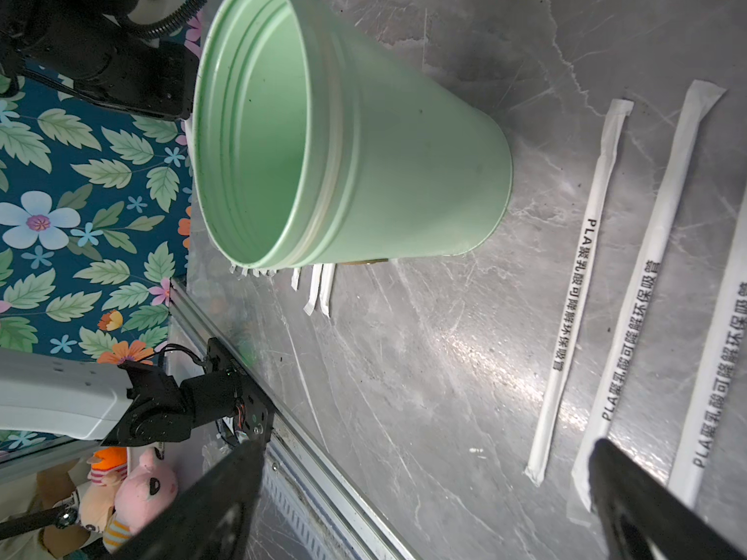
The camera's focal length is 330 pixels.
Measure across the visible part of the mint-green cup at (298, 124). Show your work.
True size ≈ 17.1 cm
Endpoints: (191, 124), (496, 124)
Apparent size = 496 − 191 = 305 px
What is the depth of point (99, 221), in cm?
57.8
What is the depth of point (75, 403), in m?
0.333
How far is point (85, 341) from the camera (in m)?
0.626
